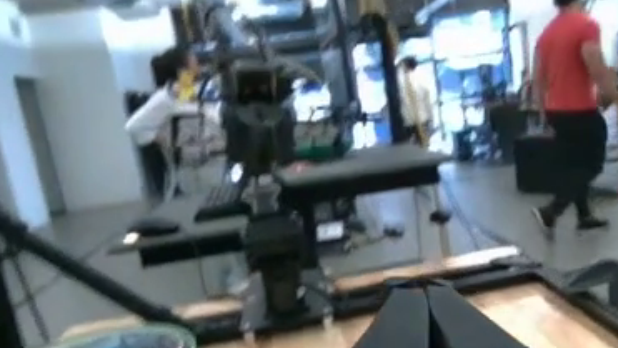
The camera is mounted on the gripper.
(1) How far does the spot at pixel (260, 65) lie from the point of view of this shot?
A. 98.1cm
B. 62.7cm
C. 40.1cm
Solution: B. 62.7cm
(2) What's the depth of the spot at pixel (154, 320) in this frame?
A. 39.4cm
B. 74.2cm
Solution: B. 74.2cm
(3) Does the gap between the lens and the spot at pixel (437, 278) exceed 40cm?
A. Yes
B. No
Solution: A. Yes
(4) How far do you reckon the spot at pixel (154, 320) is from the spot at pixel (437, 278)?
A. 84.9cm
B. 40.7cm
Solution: B. 40.7cm
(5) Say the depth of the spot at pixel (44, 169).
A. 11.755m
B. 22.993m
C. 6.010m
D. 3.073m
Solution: C. 6.010m
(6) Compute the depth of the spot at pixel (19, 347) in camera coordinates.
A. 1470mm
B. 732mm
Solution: B. 732mm
